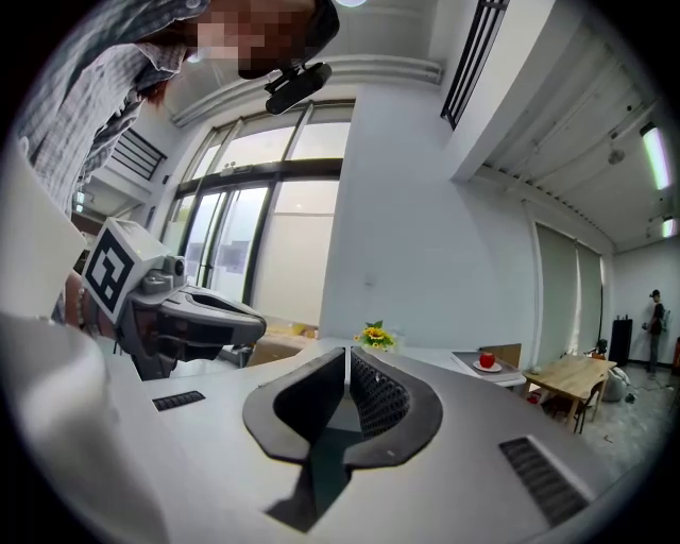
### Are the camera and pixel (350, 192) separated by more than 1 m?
yes

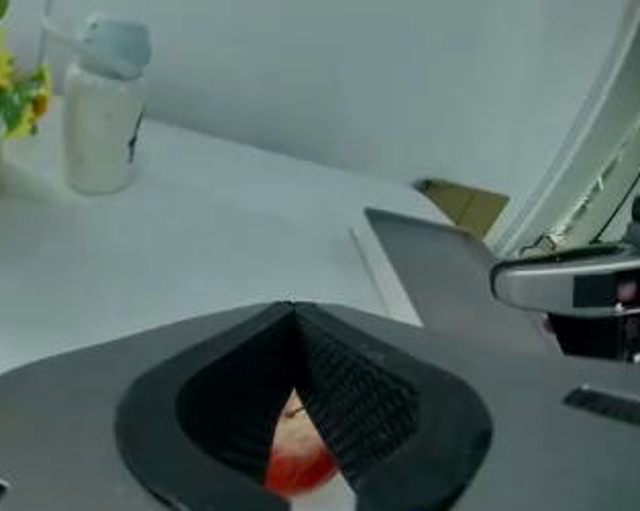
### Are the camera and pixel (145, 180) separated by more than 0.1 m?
yes

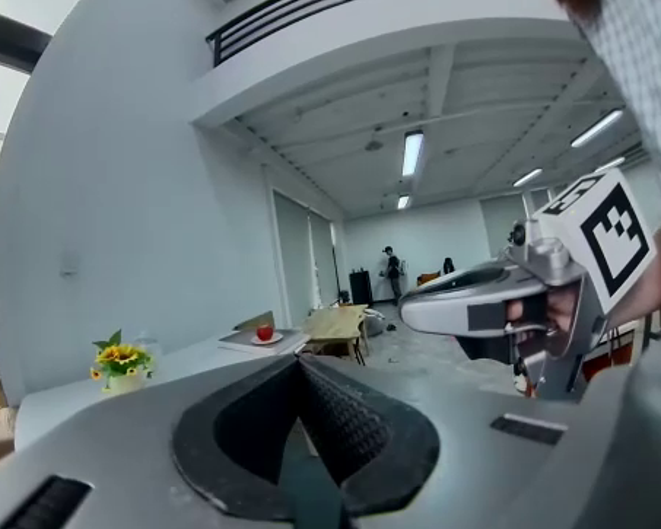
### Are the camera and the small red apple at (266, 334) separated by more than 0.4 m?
yes

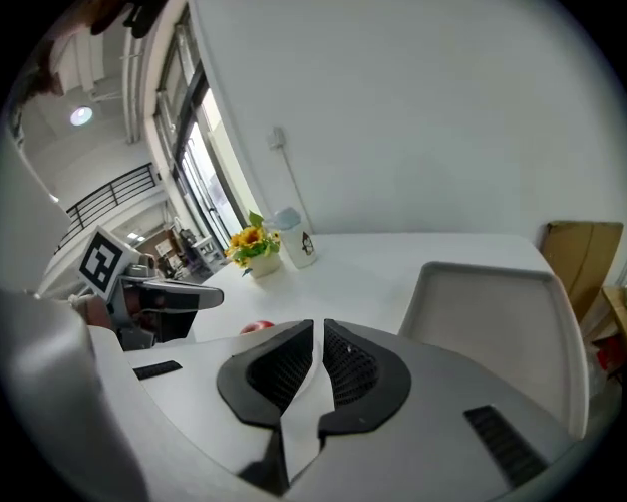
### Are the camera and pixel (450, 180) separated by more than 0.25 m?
yes

